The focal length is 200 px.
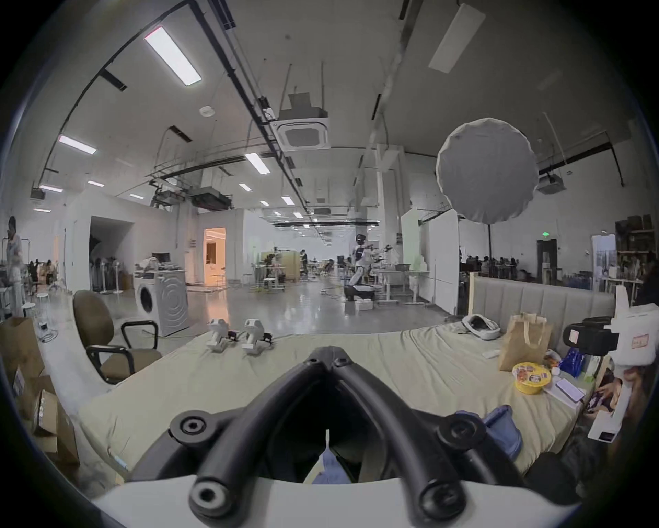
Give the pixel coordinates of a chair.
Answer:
(103, 340)

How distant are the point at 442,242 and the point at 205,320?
14.305ft

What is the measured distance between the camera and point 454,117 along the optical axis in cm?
371.7

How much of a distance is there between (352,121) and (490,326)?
20.199ft

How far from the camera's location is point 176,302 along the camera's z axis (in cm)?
203.9

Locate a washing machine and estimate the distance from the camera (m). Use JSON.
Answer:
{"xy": [164, 303], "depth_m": 1.817}

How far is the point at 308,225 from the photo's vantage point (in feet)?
25.55

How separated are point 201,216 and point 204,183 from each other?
1390 millimetres

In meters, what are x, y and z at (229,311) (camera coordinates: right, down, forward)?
(-2.020, 0.937, 3.557)

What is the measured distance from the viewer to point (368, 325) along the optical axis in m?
2.87

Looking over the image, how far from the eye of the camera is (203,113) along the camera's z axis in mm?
2007

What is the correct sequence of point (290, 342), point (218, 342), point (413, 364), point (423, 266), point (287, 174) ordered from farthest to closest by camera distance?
point (287, 174)
point (423, 266)
point (290, 342)
point (218, 342)
point (413, 364)

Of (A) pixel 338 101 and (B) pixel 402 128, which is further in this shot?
(B) pixel 402 128

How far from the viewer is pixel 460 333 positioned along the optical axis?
1.05 metres

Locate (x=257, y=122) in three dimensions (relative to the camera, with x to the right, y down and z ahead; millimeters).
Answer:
(-1345, -2682, 2870)

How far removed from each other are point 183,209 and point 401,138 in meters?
8.35

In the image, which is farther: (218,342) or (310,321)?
(310,321)

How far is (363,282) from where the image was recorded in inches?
190.03

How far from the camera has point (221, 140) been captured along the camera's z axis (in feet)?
16.28
